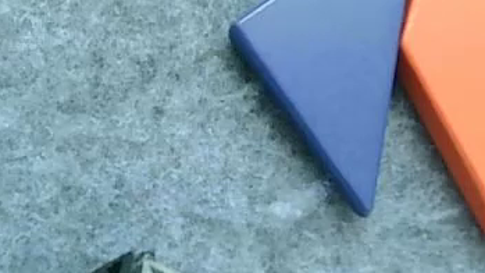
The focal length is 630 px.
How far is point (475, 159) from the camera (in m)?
0.13
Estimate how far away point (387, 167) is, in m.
0.13
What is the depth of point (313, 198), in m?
0.13
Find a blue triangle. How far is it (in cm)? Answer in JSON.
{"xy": [321, 42], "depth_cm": 12.5}
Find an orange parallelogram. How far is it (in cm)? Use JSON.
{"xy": [478, 84], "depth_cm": 12.7}
